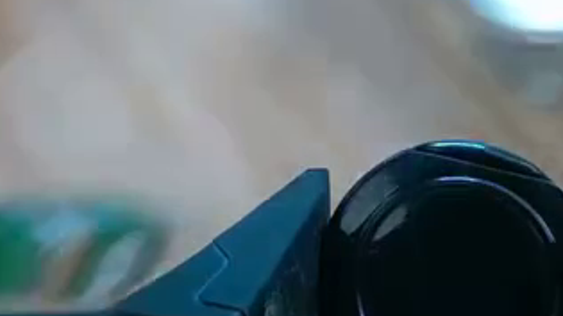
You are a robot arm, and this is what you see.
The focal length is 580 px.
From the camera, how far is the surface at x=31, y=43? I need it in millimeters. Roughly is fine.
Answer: 432 mm
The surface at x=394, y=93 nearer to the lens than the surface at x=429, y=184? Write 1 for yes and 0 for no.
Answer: 0
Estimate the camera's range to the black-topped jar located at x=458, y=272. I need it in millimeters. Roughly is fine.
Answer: 86 mm
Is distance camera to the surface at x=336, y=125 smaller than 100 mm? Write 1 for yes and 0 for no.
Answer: 0
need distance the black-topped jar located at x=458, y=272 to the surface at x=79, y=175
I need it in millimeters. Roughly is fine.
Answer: 354 mm
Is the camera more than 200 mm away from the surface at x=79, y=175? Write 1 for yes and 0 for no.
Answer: 1
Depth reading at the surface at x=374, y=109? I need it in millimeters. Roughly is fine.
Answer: 339 mm
